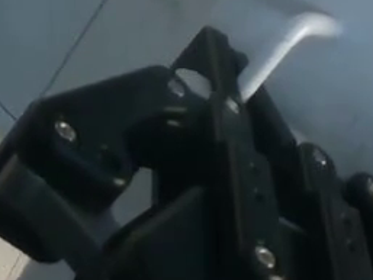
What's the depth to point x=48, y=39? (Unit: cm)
About 53.1cm
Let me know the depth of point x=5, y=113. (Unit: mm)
About 552mm
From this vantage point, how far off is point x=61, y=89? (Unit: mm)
About 528mm
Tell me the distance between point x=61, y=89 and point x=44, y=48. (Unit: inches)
About 1.1in
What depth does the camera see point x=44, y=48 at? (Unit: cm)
About 53.4cm
